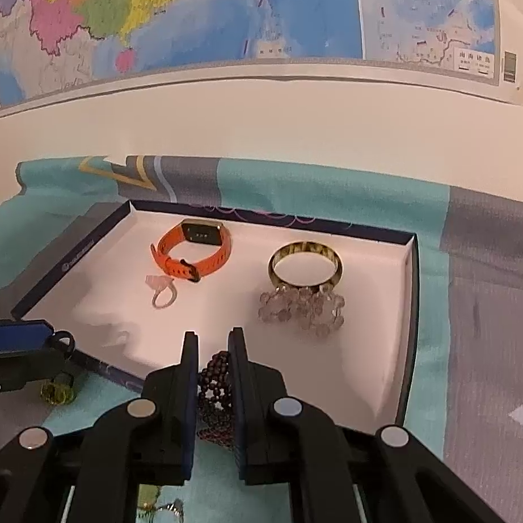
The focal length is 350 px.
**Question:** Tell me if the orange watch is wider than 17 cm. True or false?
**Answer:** false

